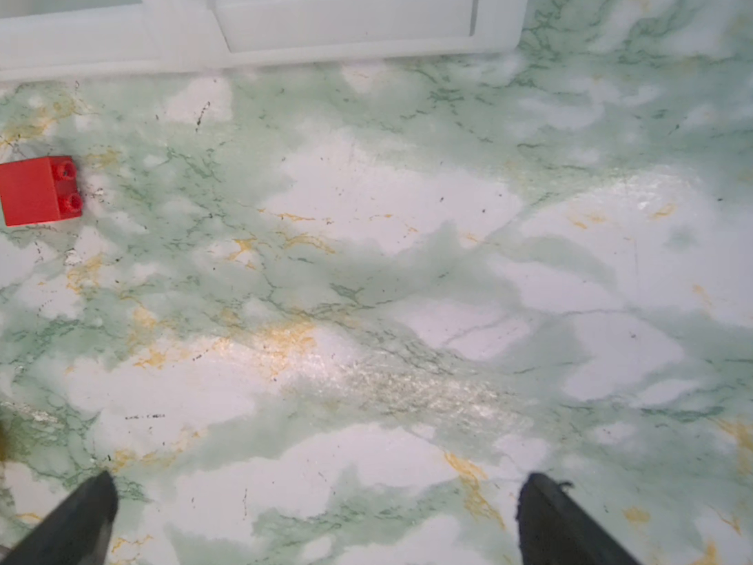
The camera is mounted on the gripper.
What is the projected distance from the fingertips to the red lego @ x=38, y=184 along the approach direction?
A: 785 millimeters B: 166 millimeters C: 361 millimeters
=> B
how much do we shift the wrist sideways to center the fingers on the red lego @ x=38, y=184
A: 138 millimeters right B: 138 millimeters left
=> B
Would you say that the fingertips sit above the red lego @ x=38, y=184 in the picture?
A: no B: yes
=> A
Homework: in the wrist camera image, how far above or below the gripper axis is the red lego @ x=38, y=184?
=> 3 millimeters up
